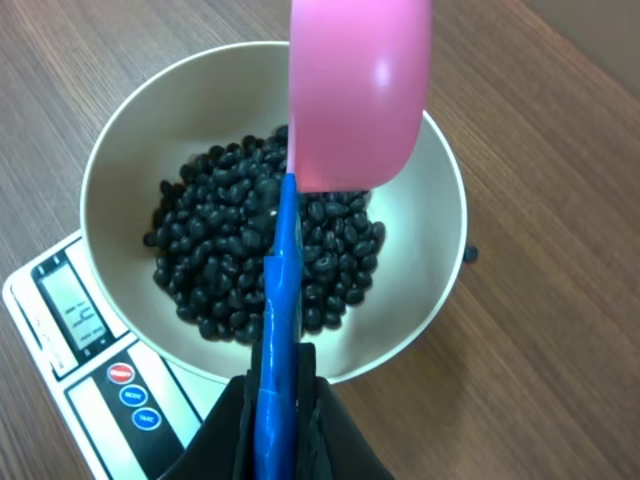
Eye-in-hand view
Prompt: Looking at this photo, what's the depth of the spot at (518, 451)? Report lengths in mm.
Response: About 263 millimetres

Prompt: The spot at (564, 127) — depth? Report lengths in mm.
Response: About 355 millimetres

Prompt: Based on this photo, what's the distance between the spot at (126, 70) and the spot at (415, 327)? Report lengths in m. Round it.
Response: About 0.29 metres

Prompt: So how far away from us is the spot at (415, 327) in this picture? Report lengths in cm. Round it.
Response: About 18 centimetres

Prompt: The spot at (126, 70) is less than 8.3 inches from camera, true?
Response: No

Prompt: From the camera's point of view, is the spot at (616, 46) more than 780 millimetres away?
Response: No

